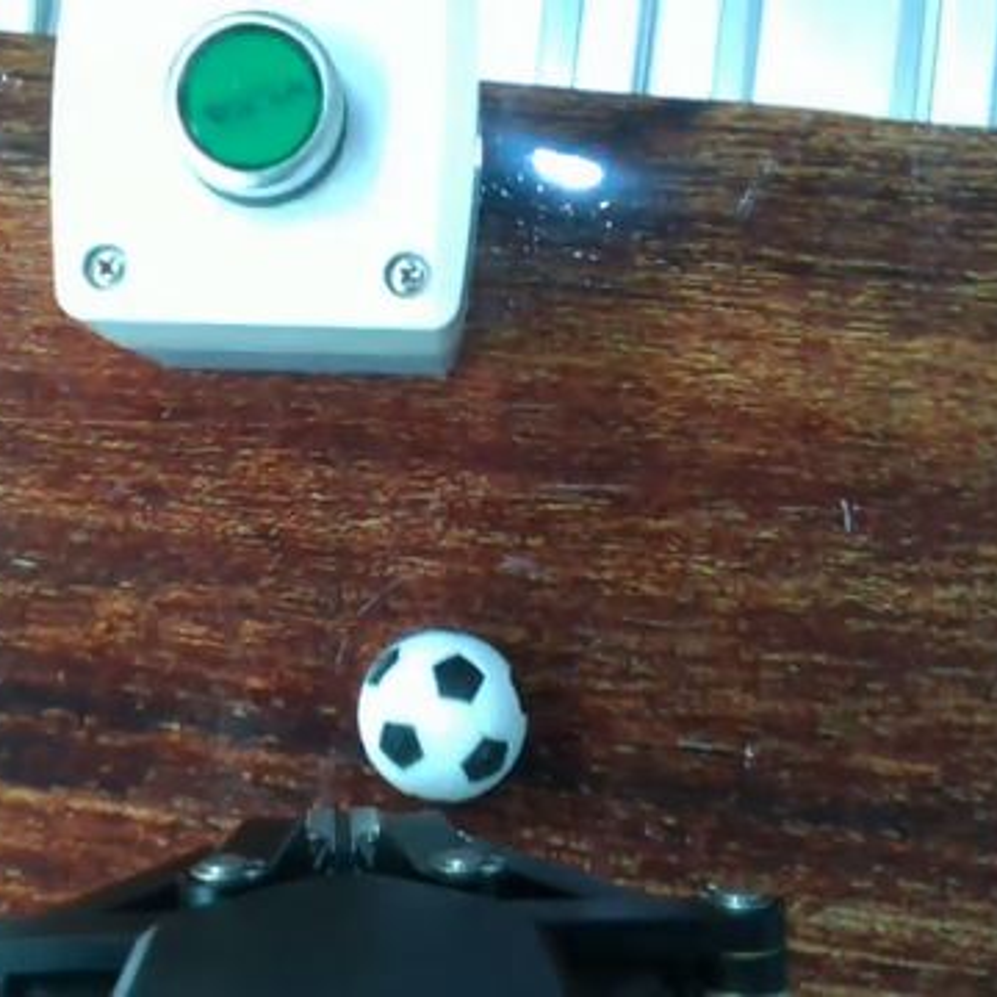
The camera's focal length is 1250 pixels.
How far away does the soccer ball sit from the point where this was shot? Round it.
25 cm
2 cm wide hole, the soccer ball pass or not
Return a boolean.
False
